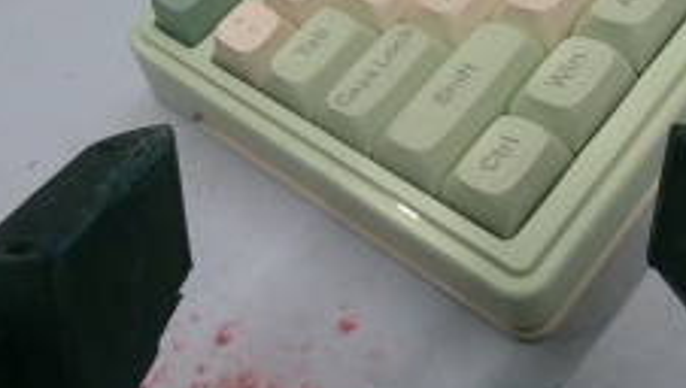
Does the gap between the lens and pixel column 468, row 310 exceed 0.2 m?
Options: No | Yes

No

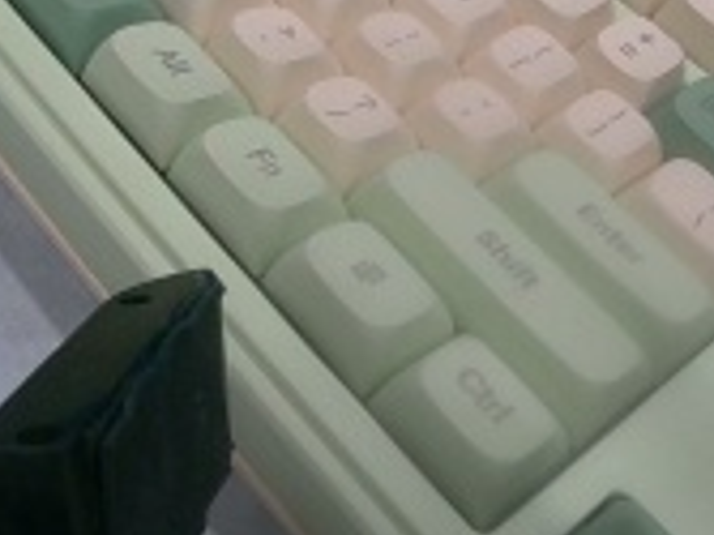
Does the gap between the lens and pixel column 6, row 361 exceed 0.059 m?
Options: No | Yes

Yes

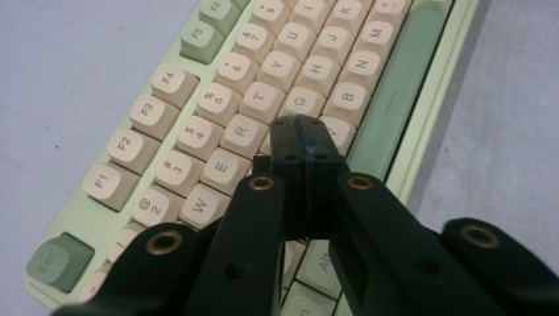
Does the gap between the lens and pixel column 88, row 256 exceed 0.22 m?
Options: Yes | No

No

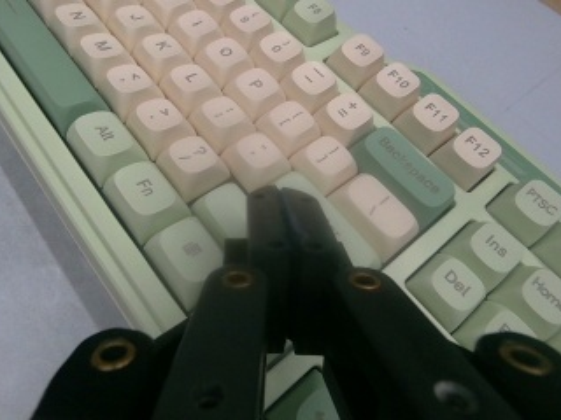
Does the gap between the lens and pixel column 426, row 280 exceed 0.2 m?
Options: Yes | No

No

